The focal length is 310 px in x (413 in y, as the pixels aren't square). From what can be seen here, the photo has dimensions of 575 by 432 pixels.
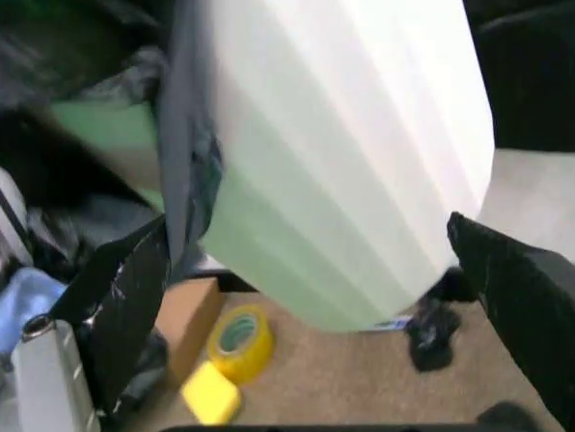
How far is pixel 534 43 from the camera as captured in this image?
1.044 ft

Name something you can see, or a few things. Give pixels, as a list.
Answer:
- trash bin (340,164)
- yellow tape roll (238,339)

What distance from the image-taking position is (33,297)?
0.626m

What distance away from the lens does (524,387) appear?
1.293ft

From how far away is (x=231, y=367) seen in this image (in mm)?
552

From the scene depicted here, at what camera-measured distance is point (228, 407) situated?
505mm

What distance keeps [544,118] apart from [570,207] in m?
0.128

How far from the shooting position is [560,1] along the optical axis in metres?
0.294

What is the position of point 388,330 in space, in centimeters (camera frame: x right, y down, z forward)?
(16.9, 14.3, 52.9)

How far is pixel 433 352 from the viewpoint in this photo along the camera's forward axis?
45.9 centimetres

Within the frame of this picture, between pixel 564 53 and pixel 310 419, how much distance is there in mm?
450

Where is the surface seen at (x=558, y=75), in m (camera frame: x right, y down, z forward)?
(0.271, -0.105, 0.317)

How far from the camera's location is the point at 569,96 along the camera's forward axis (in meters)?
0.318

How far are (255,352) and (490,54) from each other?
0.472 metres

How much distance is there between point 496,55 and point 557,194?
171 millimetres
